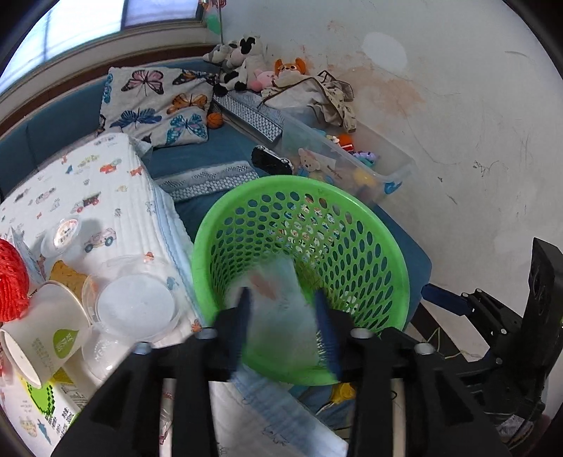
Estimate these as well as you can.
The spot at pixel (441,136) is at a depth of 0.526m.
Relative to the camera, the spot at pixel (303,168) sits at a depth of 0.714m.
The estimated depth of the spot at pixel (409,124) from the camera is 0.597m.
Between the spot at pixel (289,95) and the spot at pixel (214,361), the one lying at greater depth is the spot at pixel (289,95).
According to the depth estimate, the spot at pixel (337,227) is 0.348m from the camera.
